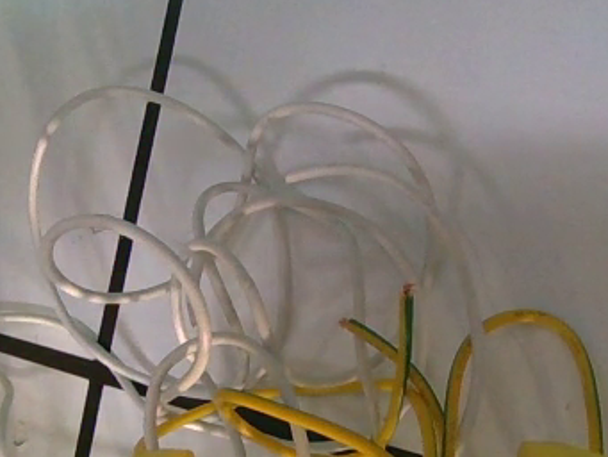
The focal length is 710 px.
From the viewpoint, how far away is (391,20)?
12.6cm

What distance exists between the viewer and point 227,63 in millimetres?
142

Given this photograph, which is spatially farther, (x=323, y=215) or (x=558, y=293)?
(x=323, y=215)

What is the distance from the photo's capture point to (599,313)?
102 mm

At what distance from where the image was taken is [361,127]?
4.93 inches

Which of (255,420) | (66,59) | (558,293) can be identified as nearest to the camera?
(558,293)

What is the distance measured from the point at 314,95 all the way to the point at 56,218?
0.07 m

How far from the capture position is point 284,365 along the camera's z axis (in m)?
0.12

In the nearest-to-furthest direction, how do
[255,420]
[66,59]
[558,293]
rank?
[558,293] → [255,420] → [66,59]

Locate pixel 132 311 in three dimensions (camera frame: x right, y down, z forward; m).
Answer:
(-0.034, 0.017, 0.144)

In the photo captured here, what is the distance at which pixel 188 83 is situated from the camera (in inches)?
5.75

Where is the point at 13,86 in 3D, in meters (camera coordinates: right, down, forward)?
(-0.070, -0.034, 0.172)

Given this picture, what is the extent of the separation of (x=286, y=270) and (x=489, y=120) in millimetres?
44

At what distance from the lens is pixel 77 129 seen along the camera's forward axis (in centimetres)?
15.9

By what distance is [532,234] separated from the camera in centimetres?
10.8

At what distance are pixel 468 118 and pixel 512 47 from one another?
1.4 cm

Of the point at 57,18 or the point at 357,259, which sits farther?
the point at 57,18

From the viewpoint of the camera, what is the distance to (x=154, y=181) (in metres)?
0.15

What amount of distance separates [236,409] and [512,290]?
5.4cm

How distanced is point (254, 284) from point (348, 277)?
19 millimetres

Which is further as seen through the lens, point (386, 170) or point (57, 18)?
point (57, 18)

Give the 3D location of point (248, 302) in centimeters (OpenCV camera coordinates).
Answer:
(-1.0, 1.3, 12.8)
